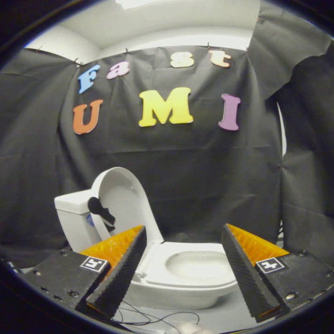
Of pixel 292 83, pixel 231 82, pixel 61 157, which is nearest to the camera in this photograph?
pixel 292 83

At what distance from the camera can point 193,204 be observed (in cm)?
108.6

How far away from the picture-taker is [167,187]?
111.3 cm

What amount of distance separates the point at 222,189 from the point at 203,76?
1037mm

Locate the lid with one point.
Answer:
(123, 199)

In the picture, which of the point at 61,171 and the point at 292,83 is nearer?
the point at 292,83

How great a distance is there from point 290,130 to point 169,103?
90.2cm

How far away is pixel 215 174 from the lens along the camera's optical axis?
3.435ft

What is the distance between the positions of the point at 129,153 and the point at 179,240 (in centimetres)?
91.2

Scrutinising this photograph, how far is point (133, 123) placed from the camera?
3.678 feet

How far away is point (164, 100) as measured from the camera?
104.5 centimetres

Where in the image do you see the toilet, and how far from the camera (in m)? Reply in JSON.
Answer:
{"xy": [187, 273], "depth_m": 0.439}

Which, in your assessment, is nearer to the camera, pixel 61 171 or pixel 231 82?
pixel 231 82

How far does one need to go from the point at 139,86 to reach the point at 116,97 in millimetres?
225

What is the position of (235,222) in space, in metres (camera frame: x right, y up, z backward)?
(0.518, -0.495, -0.999)

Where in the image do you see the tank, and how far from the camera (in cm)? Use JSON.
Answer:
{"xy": [72, 218], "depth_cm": 31.4}

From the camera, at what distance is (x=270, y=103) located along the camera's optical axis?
0.83 metres

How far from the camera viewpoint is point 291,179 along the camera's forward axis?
0.73 m

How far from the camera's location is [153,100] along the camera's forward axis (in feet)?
3.47

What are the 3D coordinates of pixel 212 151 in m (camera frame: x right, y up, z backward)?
(0.327, 0.130, -1.038)
